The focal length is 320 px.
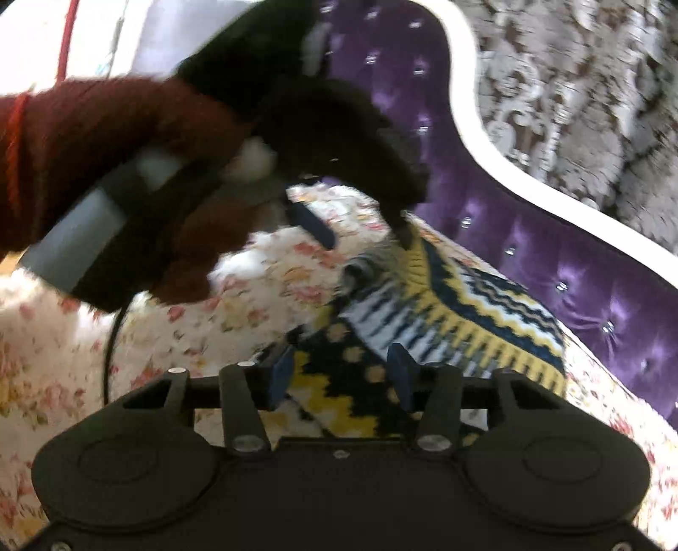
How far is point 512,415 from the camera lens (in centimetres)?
6.1

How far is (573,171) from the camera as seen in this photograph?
36.9 cm

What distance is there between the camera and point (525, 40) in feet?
1.107

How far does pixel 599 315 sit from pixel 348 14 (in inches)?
27.00

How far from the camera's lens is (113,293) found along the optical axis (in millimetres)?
78

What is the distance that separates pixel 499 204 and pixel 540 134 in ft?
0.503

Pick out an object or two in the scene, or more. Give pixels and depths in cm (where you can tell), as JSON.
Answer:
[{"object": "garment", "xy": [445, 314]}, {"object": "bedspread", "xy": [254, 305], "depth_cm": 21.5}]

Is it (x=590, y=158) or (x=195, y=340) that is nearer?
(x=195, y=340)

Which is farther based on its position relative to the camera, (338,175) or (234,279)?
(234,279)

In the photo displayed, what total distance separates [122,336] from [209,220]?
0.390ft

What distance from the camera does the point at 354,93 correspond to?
108 millimetres

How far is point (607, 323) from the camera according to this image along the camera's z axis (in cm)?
30.4

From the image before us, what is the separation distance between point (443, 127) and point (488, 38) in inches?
8.27

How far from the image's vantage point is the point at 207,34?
0.332 meters

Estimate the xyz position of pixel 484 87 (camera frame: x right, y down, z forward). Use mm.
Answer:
(251, -338, 440)

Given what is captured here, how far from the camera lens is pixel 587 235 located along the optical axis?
0.343m

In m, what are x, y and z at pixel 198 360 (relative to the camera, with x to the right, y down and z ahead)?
(-0.083, 0.047, 0.163)
